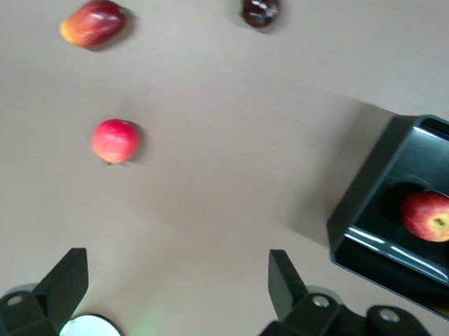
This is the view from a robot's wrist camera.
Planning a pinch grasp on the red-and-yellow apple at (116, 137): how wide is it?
80 millimetres
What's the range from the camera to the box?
532 millimetres
